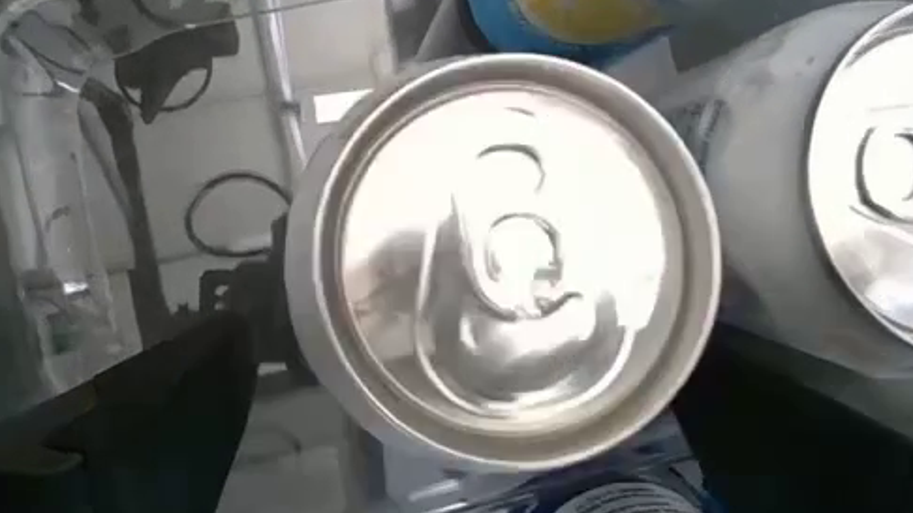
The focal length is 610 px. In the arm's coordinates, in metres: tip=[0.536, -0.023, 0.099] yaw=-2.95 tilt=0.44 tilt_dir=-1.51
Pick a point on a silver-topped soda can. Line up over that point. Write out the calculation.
Silver-topped soda can: at (504, 243)
Spot straight below the gripper: (456, 319)
Error right in the picture ≈ 0.003 m
Error up in the picture ≈ 0.013 m
Picture right, in the arm's axes = (cos(yaw), sin(yaw)) = (cos(-2.95), sin(-2.95)) = (-0.982, -0.190)
Picture up, in the arm's axes = (-sin(yaw), cos(yaw)) = (0.190, -0.982)
Move = error right × picture right + error up × picture up = 0.003 × (-0.982, -0.190) + 0.013 × (0.190, -0.982) = (0.000, -0.013) m
Target = tip + move = (0.536, -0.023) + (0.000, -0.013) = (0.536, -0.036) m
Length of the move = √(0.000² + (-0.013)²) = 0.013 m
Lined up before the move (within 0.02 m)? 0.013 < 0.02, so yes
